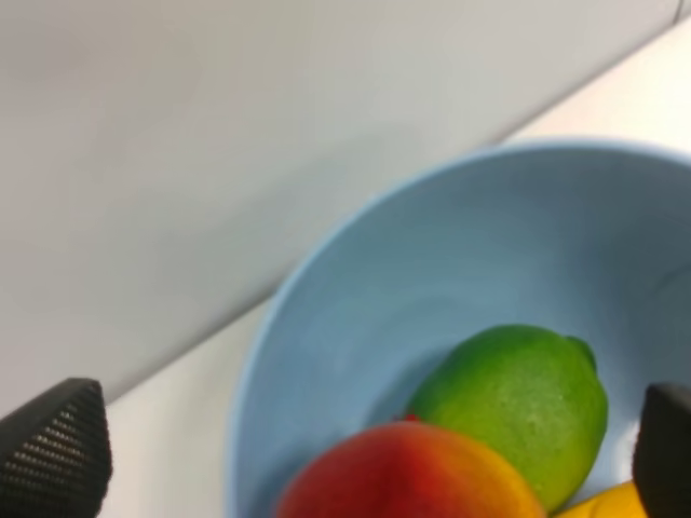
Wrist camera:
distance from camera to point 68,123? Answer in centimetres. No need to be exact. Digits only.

21

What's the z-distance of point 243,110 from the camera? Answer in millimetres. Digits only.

240

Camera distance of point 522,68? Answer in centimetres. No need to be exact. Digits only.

31

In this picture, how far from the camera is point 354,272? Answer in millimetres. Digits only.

256

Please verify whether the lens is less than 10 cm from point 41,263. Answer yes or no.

no

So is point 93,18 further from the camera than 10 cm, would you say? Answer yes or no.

yes

